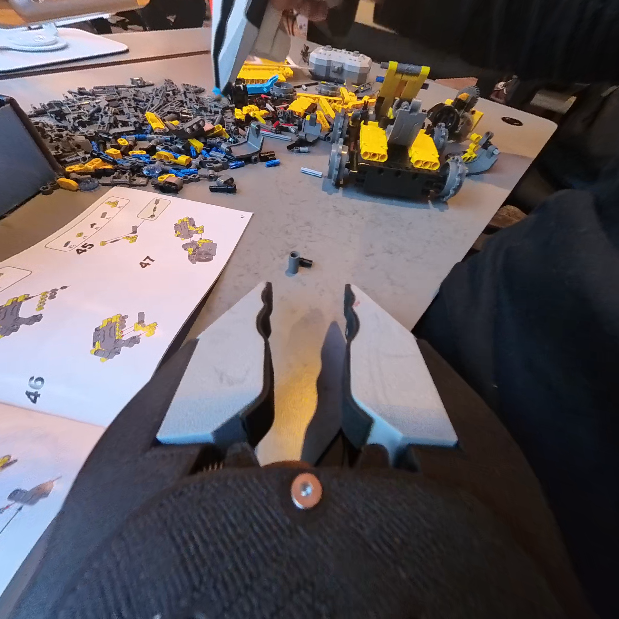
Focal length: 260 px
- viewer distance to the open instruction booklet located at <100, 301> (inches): 6
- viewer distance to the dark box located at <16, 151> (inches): 8
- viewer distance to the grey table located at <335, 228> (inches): 9
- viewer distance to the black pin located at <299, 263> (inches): 8
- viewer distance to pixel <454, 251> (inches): 9
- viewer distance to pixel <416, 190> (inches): 10
